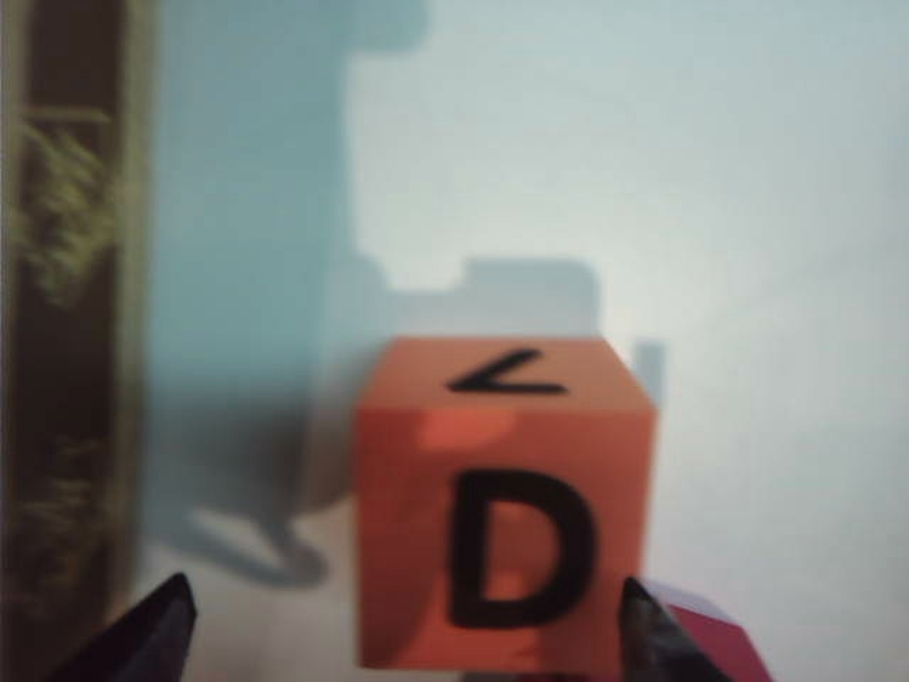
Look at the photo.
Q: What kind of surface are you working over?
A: It is a plain, pale surface with shadows falling across it.
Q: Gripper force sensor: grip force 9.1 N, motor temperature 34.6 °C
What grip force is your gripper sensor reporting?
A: My gripper sensor is reporting a grip force of 9.1 N.
Q: How far is the orange block at x=504, y=499 beyond where the jaws currently end, along the gripper axis? Tell me briefly.
A: 18 millimetres forward.
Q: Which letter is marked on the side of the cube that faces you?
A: D
Q: What is the vertical displacement of the orange block at x=504, y=499 from the gripper axis in the tool frame? Tell me briefly.
A: 3 millimetres up in the tool frame.
Q: Would the gripper have to move left or right to meet the orange block at x=504, y=499? Tell me briefly.
A: Hmm, right.
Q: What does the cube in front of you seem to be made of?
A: Painted wood or plastic
